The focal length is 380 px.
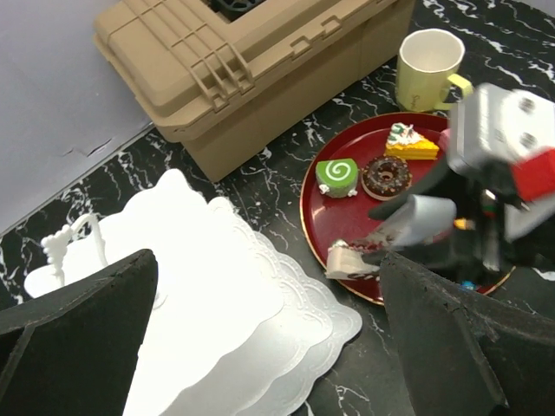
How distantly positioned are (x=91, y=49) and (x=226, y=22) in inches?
9.53

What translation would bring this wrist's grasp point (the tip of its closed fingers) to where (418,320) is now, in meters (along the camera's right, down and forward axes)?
(0.046, 0.014, -0.039)

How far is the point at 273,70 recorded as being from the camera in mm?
459

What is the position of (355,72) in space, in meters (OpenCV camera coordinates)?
(0.127, -0.222, 0.615)

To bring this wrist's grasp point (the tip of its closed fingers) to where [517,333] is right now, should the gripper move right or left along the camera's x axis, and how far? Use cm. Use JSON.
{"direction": "right", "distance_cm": 4.8}

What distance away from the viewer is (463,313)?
3.35 inches

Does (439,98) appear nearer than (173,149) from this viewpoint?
Yes

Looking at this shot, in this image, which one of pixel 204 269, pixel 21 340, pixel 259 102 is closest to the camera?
pixel 21 340

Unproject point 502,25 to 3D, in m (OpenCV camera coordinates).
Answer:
(0.393, -0.319, 0.655)

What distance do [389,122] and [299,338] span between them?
1.250 feet

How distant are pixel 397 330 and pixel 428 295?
0.031 metres

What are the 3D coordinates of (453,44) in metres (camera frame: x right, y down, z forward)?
(0.242, -0.224, 0.515)

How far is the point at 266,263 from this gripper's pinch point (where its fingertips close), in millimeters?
241

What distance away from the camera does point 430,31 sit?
525mm

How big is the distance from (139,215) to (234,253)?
86 mm

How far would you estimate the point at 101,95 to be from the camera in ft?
2.021

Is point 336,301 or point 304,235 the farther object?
point 304,235

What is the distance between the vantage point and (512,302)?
1.529 ft

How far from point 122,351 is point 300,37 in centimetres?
43.5

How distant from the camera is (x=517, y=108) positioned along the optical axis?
0.571ft

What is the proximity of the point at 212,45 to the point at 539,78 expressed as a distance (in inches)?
20.49

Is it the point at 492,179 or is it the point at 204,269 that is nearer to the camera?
the point at 492,179

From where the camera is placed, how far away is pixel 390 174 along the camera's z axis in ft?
1.757

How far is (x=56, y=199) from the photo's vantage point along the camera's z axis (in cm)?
64.8

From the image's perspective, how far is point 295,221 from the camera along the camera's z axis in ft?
1.834

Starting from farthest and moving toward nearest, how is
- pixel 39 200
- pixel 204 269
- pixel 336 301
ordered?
pixel 39 200, pixel 336 301, pixel 204 269

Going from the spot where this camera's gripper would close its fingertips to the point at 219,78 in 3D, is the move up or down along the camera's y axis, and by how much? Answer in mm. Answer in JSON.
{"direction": "up", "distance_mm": 166}
